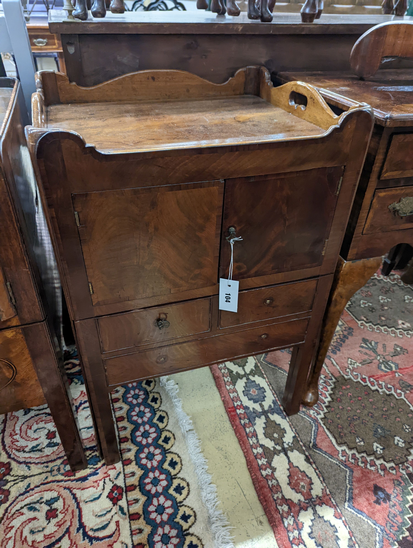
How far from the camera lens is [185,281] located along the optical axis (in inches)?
34.1

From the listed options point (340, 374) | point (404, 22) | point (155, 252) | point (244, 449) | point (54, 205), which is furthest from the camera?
point (340, 374)

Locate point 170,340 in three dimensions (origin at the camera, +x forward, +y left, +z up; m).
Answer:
(0.96, 0.09, -0.17)

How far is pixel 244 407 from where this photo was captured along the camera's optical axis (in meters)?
1.32

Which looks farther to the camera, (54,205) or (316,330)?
(316,330)

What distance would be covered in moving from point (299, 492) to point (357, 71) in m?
1.20

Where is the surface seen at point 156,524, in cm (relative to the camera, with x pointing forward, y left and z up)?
(101, 13, -66)

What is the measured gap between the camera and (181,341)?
3.18 ft

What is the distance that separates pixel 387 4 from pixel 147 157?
1.42 m

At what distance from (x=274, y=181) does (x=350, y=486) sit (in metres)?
0.91

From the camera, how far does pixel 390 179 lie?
0.93 metres

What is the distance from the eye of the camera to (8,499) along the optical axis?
106cm

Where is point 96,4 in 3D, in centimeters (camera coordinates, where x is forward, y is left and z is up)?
(101, 29, 71)

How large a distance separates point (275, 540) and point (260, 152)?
962 mm

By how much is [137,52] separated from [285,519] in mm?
1342

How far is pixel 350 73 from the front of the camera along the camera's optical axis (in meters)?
1.23

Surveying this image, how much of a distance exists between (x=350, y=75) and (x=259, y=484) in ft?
4.18

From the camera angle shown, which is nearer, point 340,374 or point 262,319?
point 262,319

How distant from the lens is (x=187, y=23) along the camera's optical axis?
104 centimetres

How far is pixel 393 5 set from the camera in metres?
1.49

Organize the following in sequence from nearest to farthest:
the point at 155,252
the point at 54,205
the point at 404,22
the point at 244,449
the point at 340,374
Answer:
the point at 54,205 < the point at 155,252 < the point at 404,22 < the point at 244,449 < the point at 340,374

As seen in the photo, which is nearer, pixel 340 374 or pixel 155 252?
pixel 155 252

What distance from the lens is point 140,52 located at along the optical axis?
41.9 inches
